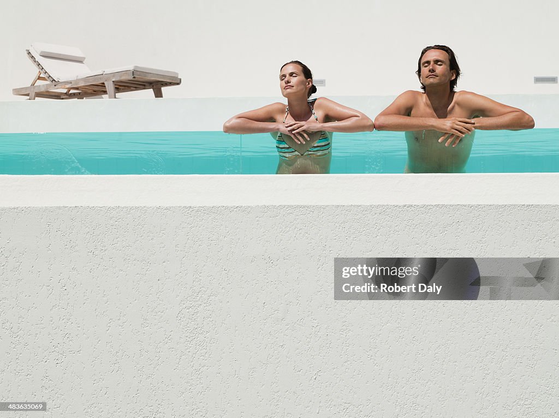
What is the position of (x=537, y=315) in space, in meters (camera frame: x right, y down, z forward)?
(0.94, 0.39, 1.91)

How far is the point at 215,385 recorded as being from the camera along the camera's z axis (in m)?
1.96

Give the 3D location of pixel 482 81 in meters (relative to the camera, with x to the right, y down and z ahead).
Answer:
(3.09, -1.95, 7.98)

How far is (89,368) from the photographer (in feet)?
6.46

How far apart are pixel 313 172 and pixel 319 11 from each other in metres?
6.65

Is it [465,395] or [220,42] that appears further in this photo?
[220,42]

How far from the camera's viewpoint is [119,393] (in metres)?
1.97

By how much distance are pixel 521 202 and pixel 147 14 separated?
7.82 metres

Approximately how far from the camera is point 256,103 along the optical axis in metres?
5.40

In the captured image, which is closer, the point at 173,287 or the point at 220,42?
the point at 173,287

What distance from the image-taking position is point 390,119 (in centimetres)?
226

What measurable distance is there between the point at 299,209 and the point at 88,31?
7959 millimetres

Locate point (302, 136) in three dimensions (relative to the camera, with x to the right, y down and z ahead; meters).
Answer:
(0.10, -0.31, 2.25)

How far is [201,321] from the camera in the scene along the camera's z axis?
6.38 ft

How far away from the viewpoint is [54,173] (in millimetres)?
2293

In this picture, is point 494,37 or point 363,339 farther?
point 494,37

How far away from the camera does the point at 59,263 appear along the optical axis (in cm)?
195

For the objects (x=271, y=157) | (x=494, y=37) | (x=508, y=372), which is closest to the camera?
(x=508, y=372)

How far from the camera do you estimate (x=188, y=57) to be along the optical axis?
8422 millimetres

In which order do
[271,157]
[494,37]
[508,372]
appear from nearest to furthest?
[508,372] → [271,157] → [494,37]

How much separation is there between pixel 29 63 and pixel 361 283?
28.1 ft

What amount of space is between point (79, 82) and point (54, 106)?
6.68 ft

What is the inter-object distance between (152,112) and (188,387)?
3.83 m
